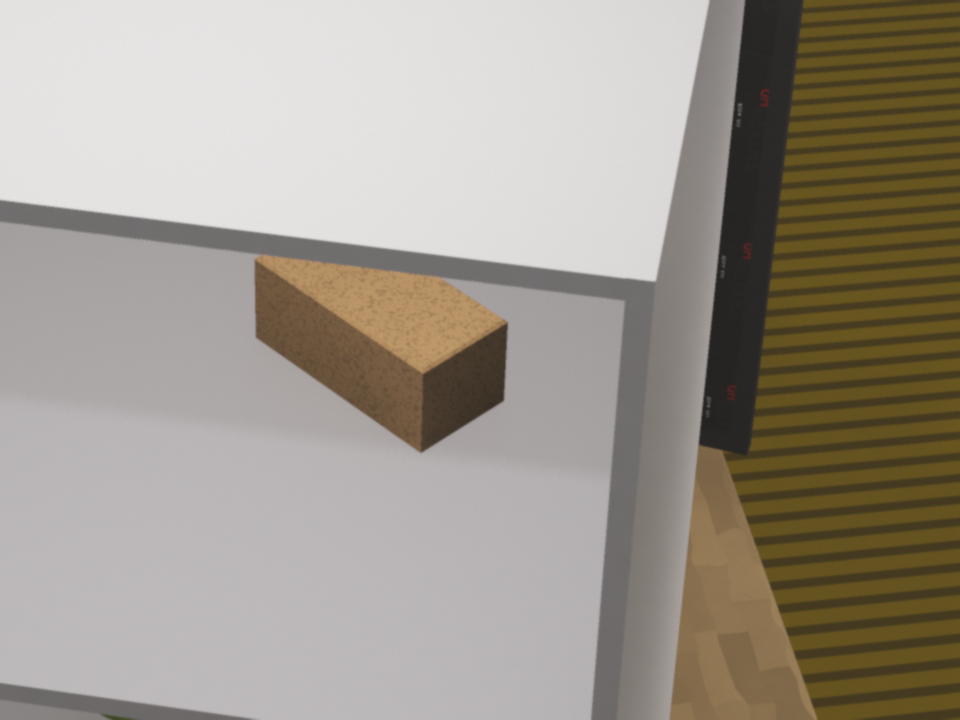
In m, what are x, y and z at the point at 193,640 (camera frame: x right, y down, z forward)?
(-0.065, 0.064, 0.703)

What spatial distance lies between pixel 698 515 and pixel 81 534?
85.5 cm

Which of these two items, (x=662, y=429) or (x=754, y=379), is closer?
(x=662, y=429)

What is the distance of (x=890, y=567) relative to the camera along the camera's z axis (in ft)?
9.259

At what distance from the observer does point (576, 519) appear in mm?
738

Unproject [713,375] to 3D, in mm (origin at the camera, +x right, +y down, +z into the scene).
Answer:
(107, 7, 1416)

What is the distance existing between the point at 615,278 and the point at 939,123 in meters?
2.829

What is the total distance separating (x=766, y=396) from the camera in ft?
9.851

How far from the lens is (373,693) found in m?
0.692

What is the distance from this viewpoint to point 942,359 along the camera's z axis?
305.5cm

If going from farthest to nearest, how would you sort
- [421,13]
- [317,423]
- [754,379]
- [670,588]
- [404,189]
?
[754,379], [670,588], [317,423], [421,13], [404,189]

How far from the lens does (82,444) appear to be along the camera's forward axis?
753 millimetres

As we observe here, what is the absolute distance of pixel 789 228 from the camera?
10.539 ft

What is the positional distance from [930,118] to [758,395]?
526 mm

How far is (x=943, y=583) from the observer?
110.56 inches

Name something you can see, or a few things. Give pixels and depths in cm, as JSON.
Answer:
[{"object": "box", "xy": [385, 343], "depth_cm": 74.4}]

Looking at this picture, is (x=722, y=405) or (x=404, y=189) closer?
(x=404, y=189)

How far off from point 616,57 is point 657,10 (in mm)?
21
